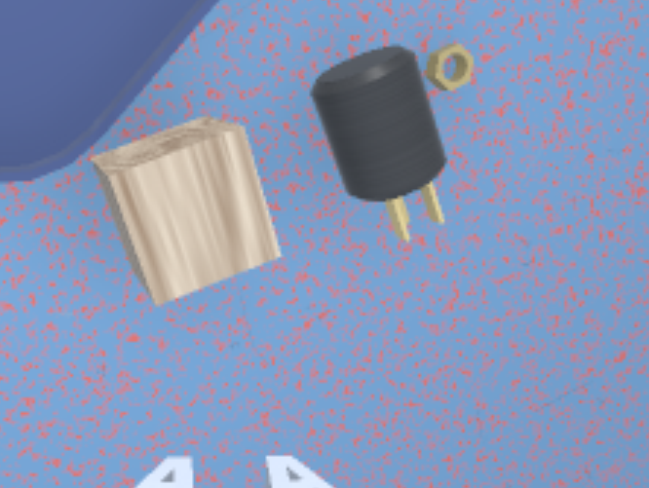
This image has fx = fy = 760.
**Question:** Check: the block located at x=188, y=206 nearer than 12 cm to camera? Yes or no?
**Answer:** No.

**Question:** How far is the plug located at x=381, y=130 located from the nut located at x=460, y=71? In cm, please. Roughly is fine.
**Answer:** ~5 cm.

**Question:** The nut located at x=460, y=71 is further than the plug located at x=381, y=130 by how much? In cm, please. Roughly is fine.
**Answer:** ~4 cm.

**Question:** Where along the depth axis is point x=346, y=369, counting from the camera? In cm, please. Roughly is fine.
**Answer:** ~28 cm.

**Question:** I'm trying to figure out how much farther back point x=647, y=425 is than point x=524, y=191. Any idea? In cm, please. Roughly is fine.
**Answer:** ~5 cm.

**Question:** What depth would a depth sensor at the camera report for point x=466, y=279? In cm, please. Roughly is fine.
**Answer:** ~29 cm.

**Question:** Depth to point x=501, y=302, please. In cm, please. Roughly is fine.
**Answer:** ~30 cm.

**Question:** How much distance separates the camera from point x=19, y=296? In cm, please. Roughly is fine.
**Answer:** ~23 cm.

